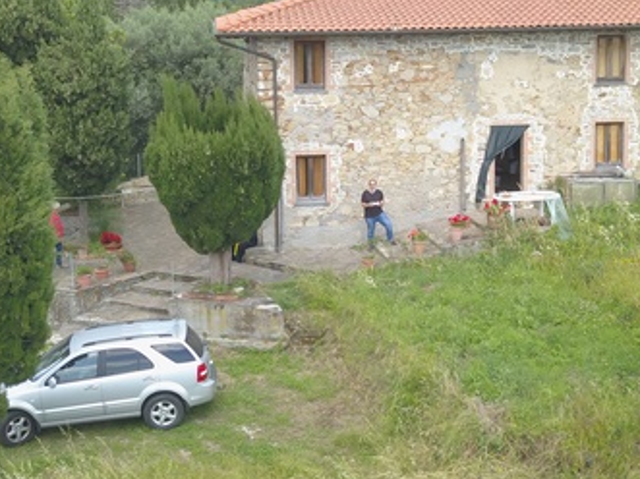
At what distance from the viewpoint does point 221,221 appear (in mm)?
16025

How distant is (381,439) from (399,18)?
10.6 meters

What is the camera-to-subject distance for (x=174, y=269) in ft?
60.6

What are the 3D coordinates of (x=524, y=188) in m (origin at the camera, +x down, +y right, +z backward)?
(-1.22, 4.80, -20.38)

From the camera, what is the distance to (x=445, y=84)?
19522 mm

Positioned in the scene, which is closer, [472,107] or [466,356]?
[466,356]

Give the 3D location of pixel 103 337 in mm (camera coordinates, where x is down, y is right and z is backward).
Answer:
(1401, -3184, -13375)

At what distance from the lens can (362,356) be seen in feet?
45.5

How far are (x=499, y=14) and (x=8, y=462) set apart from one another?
13.6 m

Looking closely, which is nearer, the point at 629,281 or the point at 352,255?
the point at 629,281

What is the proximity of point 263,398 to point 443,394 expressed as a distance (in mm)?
3038

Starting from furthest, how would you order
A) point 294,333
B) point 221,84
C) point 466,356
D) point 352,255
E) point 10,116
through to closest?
point 221,84, point 352,255, point 294,333, point 466,356, point 10,116

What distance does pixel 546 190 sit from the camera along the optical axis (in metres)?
20.3

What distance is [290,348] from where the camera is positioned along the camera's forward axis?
50.1ft

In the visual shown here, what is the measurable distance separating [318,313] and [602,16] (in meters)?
9.82

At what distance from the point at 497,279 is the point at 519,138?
5.23 meters

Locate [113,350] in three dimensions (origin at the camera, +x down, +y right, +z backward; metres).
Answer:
(1.54, -2.92, -12.86)

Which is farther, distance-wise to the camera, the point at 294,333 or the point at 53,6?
the point at 53,6

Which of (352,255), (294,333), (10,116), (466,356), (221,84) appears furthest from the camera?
(221,84)

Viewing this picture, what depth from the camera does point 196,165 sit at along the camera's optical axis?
15.6m

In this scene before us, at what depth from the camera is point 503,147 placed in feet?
65.9

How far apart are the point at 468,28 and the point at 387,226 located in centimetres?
472

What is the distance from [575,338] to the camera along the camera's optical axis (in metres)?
13.3
